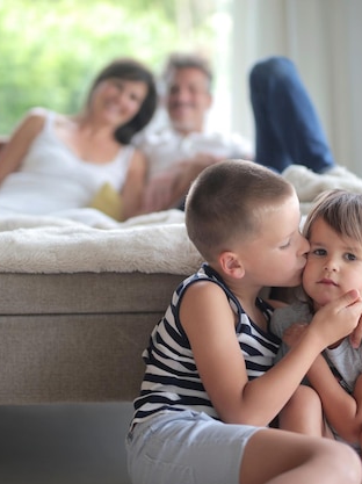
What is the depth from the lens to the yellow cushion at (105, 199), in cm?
270.5
